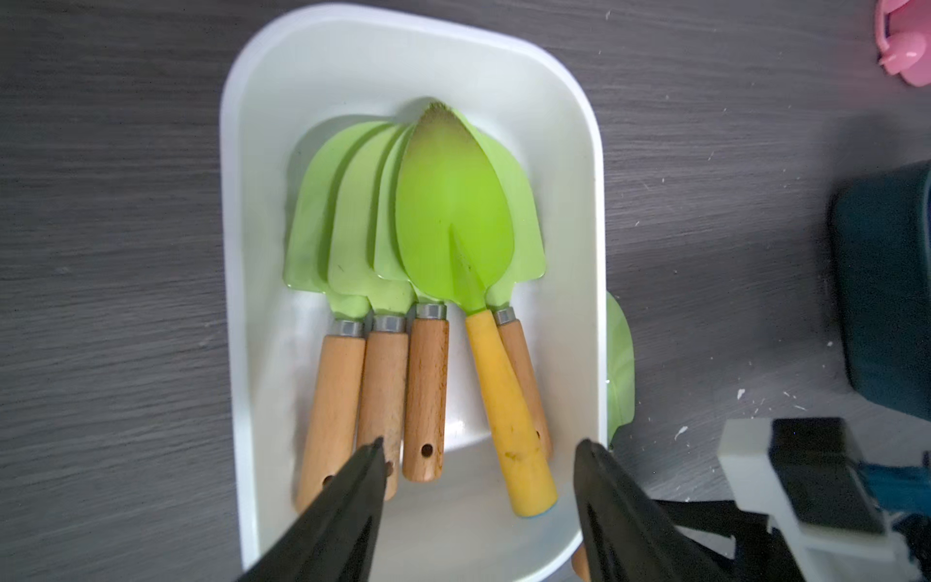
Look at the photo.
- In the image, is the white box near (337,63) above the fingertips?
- Yes.
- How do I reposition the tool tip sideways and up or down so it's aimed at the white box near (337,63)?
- The planar move that aligns the end effector with the white box is 2.2 inches left and 4.0 inches up.
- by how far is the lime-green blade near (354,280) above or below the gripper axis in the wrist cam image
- In the end effector frame, the vertical misalignment between the approach axis and the lime-green blade near (354,280) is 0.5 inches up.
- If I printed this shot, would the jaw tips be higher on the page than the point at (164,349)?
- No.
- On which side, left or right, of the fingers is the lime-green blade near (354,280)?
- With the gripper as reference, the lime-green blade near (354,280) sits to the left.
